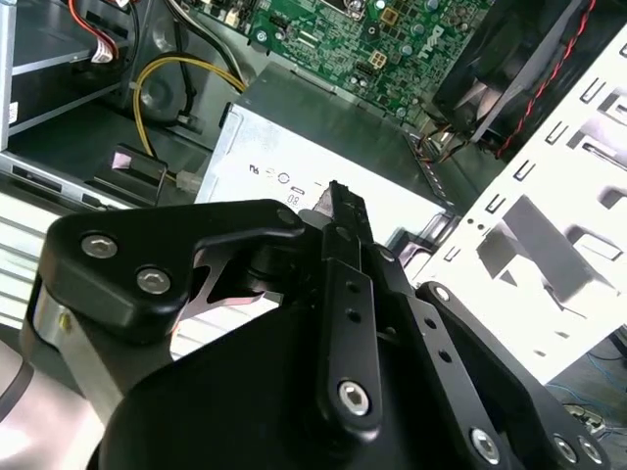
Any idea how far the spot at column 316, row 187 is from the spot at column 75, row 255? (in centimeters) approx 15.8 centimeters
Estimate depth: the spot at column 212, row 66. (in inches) It's roughly 12.1 inches from the lens.
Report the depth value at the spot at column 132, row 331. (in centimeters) Around 7.2 centimeters.
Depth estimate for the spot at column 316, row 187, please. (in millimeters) The camera is 220 millimeters from the spot at column 316, row 187.
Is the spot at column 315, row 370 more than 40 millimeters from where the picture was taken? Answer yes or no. Yes.
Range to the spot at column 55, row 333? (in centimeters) About 8.0 centimeters from the camera.
